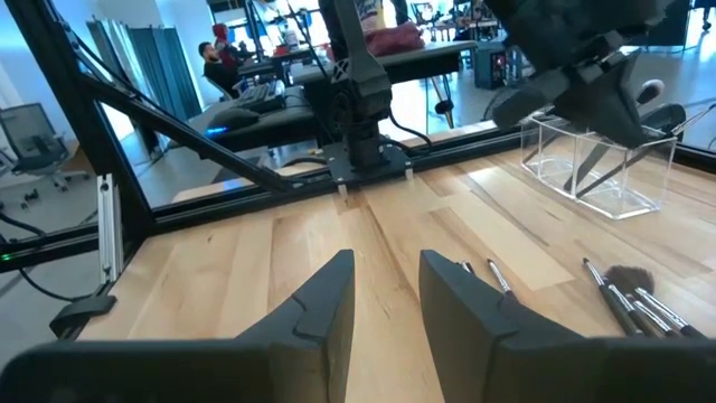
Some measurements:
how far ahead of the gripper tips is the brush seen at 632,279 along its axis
6.2 in
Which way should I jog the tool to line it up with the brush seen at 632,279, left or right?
right
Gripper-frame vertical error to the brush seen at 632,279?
4.1 in down
